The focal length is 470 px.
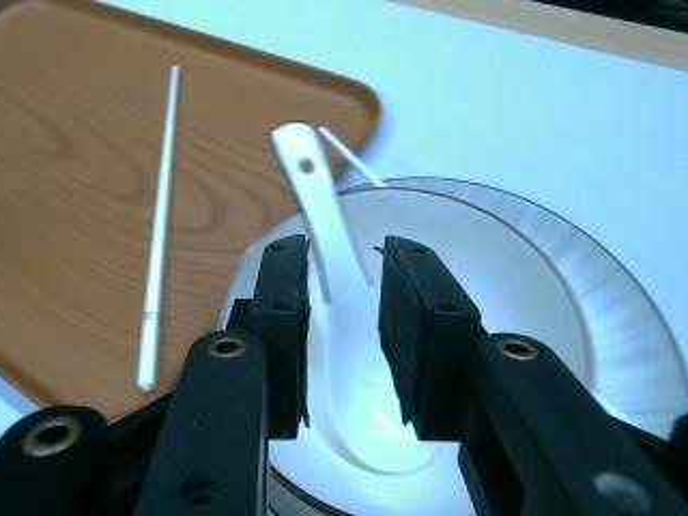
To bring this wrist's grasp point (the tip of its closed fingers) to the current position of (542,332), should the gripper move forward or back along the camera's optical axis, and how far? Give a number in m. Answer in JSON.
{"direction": "forward", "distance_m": 0.048}

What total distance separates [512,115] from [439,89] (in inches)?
2.07

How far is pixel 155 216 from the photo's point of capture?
0.861 ft

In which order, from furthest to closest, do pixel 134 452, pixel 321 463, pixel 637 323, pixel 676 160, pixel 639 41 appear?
pixel 639 41
pixel 676 160
pixel 637 323
pixel 321 463
pixel 134 452

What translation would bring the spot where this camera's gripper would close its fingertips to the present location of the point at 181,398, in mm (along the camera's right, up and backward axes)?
(-20, -12, 53)

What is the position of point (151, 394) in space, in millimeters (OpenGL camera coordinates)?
(-87, -61, -203)

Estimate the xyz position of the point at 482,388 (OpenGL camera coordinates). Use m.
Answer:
(0.020, -0.019, -0.071)

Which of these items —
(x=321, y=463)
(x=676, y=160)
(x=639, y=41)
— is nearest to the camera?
(x=321, y=463)

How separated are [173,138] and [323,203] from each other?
176 mm

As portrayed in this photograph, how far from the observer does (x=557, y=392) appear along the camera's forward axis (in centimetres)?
6.4

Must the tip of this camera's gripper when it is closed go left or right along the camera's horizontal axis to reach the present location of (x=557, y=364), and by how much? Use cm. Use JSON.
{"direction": "right", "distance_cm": 3.2}

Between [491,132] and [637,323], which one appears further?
[491,132]

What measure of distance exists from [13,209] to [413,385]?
11.13 inches

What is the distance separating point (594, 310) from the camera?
0.698ft

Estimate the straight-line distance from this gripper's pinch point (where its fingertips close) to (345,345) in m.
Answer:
0.066

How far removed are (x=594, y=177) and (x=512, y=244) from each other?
0.156 m

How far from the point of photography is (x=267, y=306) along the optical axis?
77 millimetres

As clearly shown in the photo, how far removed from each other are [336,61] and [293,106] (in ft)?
0.205

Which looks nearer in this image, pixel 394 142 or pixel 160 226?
pixel 160 226

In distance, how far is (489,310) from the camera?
0.182m

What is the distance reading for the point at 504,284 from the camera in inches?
6.87

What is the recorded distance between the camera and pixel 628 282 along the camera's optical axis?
207 millimetres

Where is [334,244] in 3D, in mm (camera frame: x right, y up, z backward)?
(-4, 5, -172)

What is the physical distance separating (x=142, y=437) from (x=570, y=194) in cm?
27.4

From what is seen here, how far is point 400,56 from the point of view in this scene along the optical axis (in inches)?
14.00

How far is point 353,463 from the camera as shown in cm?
16.7

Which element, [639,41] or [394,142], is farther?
[639,41]
